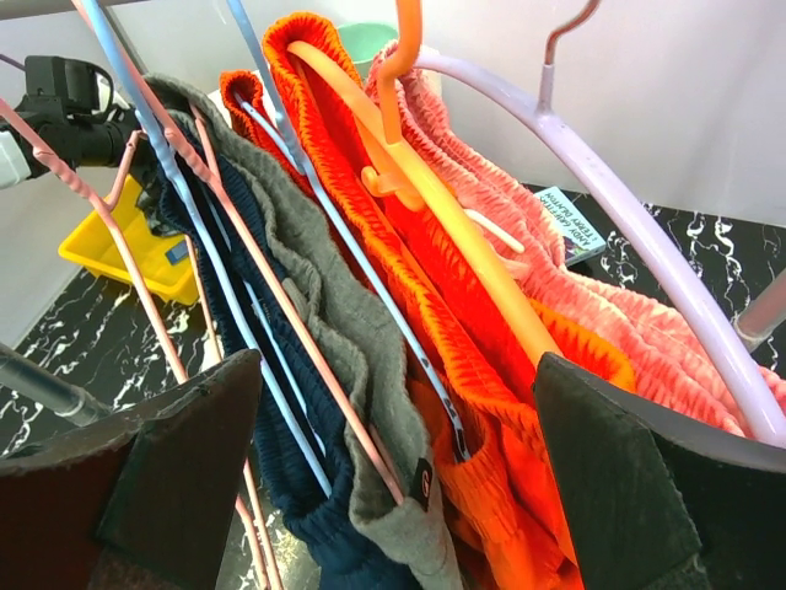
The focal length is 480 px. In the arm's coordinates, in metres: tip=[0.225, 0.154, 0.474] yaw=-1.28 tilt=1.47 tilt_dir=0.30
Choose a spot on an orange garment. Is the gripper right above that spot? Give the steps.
Orange garment: at (467, 369)
Going straight down, the gripper lands at: (413, 433)
Gap right in the image ≈ 0.024 m
Gap up in the image ≈ 0.014 m
Image right, in the arm's axes = (cos(yaw), sin(yaw)) = (cos(-1.28), sin(-1.28)) = (0.287, -0.958)
Image up, in the arm's axes = (-sin(yaw), cos(yaw)) = (0.958, 0.287)
Move = gap right · image right + gap up · image up = 0.024 · (0.287, -0.958) + 0.014 · (0.958, 0.287) = (0.020, -0.019) m
New position = tip + move = (0.225, 0.154) + (0.020, -0.019) = (0.245, 0.135) m
Length of the move = √(0.020² + (-0.019)²) = 0.028 m
Lined up (within 0.02 m)? 0.028 ≥ 0.02, so no
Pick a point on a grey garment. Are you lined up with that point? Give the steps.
Grey garment: at (356, 369)
Going straight down, the gripper lands at: (413, 433)
Gap right in the image ≈ -0.031 m
Gap up in the image ≈ 0.044 m
Image right, in the arm's axes = (cos(yaw), sin(yaw)) = (cos(-1.28), sin(-1.28)) = (0.287, -0.958)
Image up, in the arm's axes = (-sin(yaw), cos(yaw)) = (0.958, 0.287)
Move = gap right · image right + gap up · image up = -0.031 · (0.287, -0.958) + 0.044 · (0.958, 0.287) = (0.033, 0.042) m
New position = tip + move = (0.225, 0.154) + (0.033, 0.042) = (0.258, 0.196) m
Length of the move = √(0.033² + 0.042²) = 0.053 m
Lined up (within 0.02 m)? 0.053 ≥ 0.02, so no
